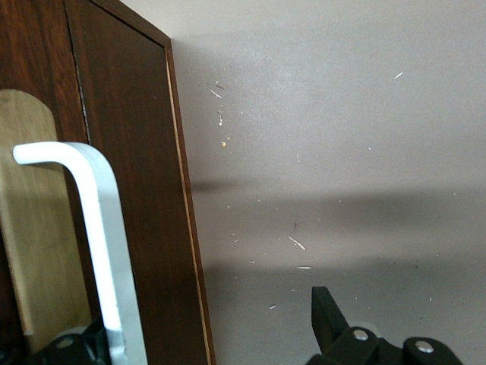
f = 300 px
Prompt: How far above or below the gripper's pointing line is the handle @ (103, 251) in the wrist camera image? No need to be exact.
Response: 0.04m up.

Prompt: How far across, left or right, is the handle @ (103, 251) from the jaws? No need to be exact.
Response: 0.04m to the left.

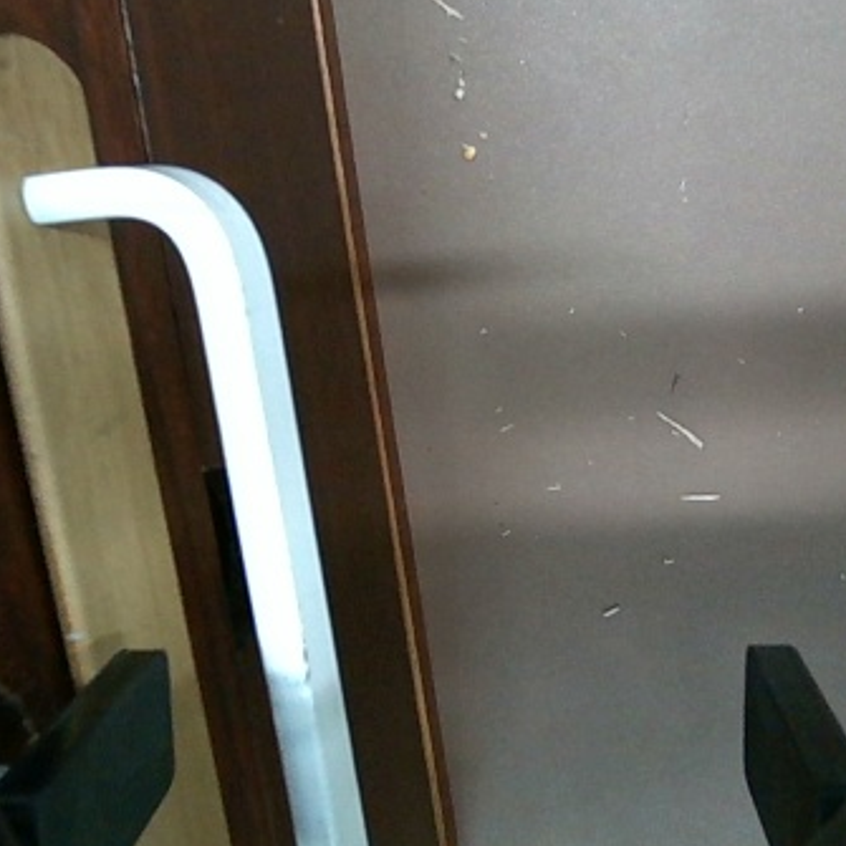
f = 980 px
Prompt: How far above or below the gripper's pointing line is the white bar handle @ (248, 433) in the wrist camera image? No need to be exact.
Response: 0.05m up.

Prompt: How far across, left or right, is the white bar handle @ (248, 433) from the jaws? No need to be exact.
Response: 0.03m to the left.

